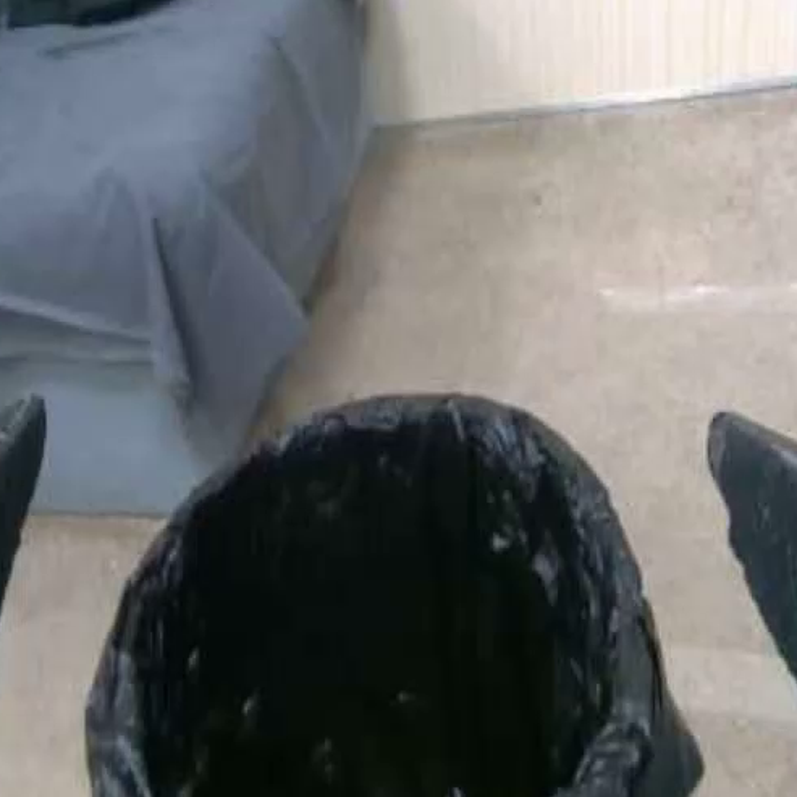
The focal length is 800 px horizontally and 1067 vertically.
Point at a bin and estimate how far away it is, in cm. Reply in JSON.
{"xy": [383, 665], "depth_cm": 52.6}
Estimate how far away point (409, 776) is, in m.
0.57
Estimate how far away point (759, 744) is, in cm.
54.5
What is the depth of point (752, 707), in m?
0.56
